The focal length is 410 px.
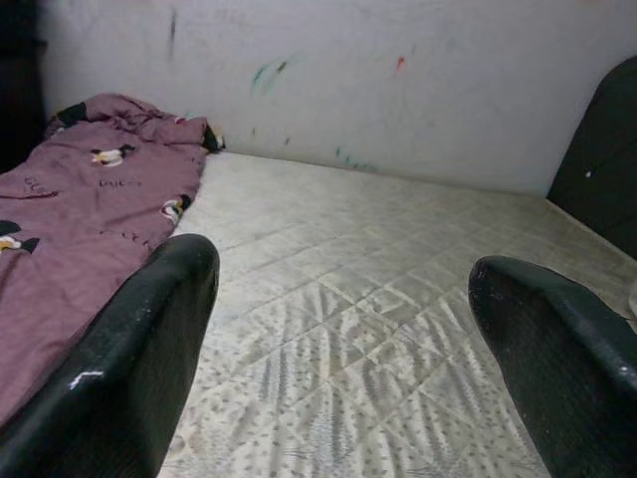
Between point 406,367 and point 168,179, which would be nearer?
point 406,367

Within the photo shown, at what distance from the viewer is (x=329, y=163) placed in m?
1.426

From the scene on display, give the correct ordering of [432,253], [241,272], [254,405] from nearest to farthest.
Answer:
[254,405] → [241,272] → [432,253]

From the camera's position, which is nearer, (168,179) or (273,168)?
(168,179)

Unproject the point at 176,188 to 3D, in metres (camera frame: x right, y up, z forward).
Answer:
(-0.347, 0.118, 0.968)

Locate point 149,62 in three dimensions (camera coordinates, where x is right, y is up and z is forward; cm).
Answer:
(-52.5, 53.7, 123.2)

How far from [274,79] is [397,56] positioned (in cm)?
39.9

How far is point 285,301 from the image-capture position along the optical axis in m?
0.716

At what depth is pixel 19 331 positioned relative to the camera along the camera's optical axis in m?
0.525

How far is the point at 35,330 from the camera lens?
0.522 metres

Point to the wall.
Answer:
(398,81)

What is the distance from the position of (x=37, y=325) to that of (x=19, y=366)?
76 mm

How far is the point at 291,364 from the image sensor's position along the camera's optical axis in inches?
23.07

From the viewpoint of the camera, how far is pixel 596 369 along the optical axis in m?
0.061

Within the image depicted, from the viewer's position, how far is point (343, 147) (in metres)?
1.405

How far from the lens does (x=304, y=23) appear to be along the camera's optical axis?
1222 mm

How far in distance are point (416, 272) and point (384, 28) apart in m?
0.807

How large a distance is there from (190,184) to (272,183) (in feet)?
0.821
